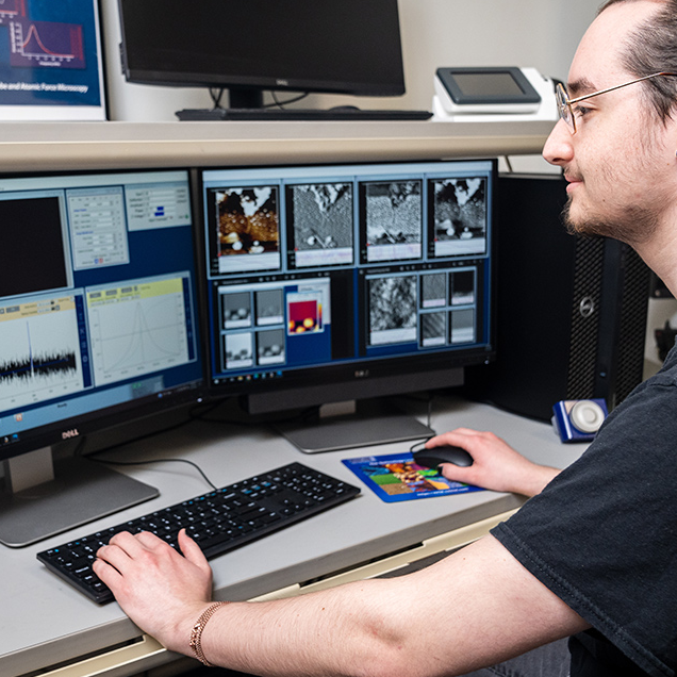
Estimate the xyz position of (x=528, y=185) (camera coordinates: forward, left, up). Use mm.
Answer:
(1559, -374, 301)

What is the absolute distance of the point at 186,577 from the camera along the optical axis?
3.13 feet

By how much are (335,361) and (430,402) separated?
0.97 feet

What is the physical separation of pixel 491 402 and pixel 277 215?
634 millimetres

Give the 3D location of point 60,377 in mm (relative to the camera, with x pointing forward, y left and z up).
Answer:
(1175, 413, -58)

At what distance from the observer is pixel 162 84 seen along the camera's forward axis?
4.37 feet

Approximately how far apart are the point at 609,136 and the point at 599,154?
0.02 meters

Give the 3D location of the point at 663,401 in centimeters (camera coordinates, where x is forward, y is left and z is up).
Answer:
(69, -28, -6)

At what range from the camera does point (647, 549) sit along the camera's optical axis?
663 mm

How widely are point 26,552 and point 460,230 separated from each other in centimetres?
93

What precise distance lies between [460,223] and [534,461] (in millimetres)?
467

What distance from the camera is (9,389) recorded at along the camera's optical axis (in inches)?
43.9

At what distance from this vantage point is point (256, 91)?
152 cm

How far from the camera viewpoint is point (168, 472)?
1340 millimetres

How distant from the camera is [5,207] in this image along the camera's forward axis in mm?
1081

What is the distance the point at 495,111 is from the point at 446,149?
177mm

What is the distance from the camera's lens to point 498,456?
4.25 feet

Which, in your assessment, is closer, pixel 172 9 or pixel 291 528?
pixel 291 528

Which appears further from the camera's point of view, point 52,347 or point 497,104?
point 497,104

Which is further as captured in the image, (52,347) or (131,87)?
(131,87)

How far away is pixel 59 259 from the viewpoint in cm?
115
